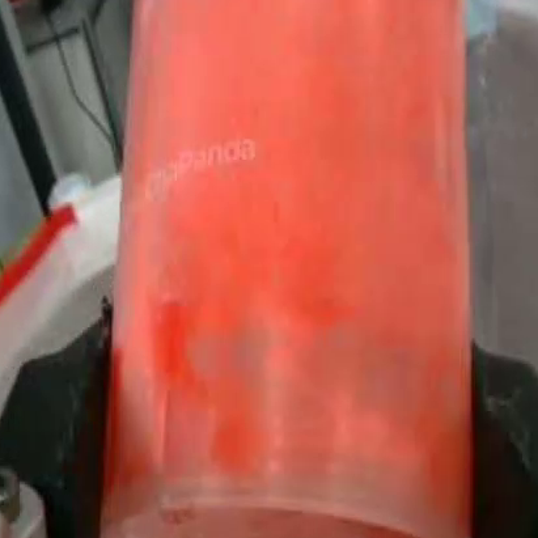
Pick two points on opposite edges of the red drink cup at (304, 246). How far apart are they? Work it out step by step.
Real span ≈ 5.7 cm
Edge pixels: (119, 246), (467, 246)
Apparent span = 467 − 119 = 348 px
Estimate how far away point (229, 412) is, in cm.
8.9
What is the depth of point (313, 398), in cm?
8.8
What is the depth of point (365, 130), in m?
0.095
